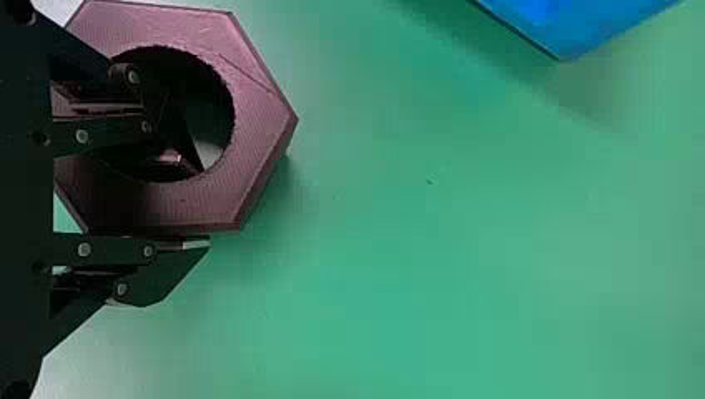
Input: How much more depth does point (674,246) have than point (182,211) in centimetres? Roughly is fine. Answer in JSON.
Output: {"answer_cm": 18}
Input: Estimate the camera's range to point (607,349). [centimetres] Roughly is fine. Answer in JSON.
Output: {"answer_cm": 26}
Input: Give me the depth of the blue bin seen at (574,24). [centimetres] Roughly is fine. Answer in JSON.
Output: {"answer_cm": 23}
